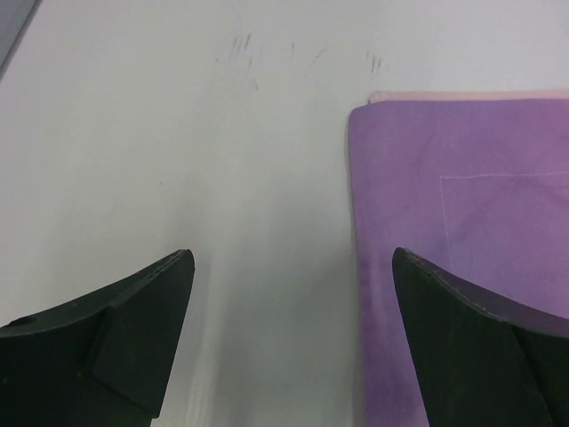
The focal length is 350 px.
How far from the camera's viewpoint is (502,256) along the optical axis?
6.93 inches

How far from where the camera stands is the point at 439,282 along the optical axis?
10.3 centimetres

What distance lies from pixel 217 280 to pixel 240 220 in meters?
0.035

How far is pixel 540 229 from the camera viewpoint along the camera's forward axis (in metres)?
0.180

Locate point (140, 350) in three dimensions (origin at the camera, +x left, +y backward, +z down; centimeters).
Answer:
(4.3, -10.0, 3.9)

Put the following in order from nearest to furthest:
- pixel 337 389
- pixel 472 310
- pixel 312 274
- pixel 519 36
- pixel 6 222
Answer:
pixel 472 310, pixel 337 389, pixel 312 274, pixel 6 222, pixel 519 36

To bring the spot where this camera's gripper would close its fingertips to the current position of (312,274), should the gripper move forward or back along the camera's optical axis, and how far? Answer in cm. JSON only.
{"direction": "forward", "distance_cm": 3.0}

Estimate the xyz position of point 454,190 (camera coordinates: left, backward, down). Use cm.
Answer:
(-9.2, -19.1, -1.3)

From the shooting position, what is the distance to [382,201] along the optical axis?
19.2cm

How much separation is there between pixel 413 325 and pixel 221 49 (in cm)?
21.5

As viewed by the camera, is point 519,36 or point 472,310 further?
point 519,36

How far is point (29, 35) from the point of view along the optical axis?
25.7 centimetres

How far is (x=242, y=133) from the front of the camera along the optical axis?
0.214 metres

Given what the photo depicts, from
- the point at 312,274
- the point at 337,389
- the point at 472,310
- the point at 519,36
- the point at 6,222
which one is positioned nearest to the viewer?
the point at 472,310

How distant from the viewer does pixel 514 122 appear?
205 millimetres

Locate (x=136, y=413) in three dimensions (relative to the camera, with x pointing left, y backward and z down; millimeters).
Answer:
(44, -98, 57)

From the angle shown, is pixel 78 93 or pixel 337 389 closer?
pixel 337 389

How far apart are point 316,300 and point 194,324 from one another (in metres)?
0.063

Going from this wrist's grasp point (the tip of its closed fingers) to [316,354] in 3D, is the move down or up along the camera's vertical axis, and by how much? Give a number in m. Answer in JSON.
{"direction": "down", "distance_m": 0.048}

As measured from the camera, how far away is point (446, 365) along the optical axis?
97mm

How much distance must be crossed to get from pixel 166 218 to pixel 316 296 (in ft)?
0.308

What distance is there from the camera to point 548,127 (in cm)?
20.2

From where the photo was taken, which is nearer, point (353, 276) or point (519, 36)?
point (353, 276)

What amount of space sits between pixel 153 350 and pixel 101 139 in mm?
161

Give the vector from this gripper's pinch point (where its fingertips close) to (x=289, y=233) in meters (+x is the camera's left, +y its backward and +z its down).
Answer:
(0.001, -0.039, -0.009)

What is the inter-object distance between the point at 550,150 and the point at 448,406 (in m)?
0.171

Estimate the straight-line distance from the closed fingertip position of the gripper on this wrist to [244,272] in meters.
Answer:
0.042
